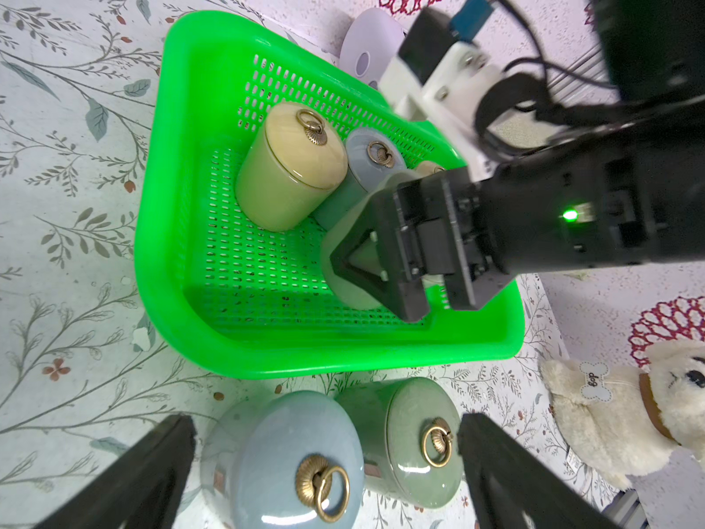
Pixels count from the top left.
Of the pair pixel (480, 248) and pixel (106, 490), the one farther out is pixel (480, 248).
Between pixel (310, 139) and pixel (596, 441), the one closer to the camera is pixel (310, 139).
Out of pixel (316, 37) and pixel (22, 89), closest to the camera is pixel (22, 89).
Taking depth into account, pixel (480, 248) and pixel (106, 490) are 6.1in apart.
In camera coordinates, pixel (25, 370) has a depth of 6.4in.
